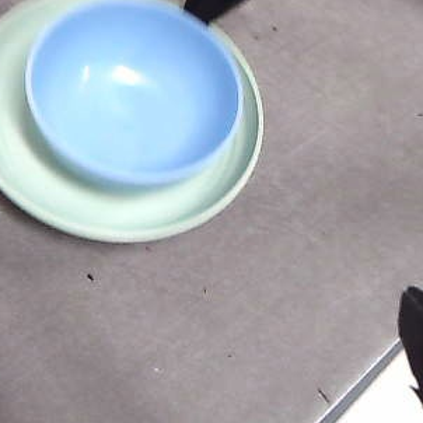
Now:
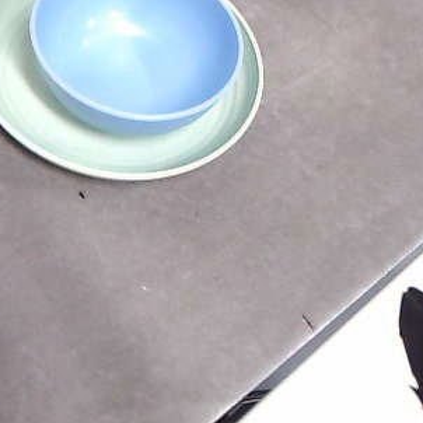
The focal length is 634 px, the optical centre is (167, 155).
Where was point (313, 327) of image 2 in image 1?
[329, 400]
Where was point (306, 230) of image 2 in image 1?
[315, 300]
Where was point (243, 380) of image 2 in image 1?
out of view
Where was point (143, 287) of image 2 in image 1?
[156, 369]
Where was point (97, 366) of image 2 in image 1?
out of view
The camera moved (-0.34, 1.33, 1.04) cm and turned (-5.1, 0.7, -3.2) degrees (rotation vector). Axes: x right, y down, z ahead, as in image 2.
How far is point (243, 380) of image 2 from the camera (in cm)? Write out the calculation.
Same point in image 1: out of view, so can't triangulate
Estimated depth ≈ 35.6 cm
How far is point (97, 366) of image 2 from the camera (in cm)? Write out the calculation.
Same point in image 1: out of view, so can't triangulate
Estimated depth ≈ 34.6 cm
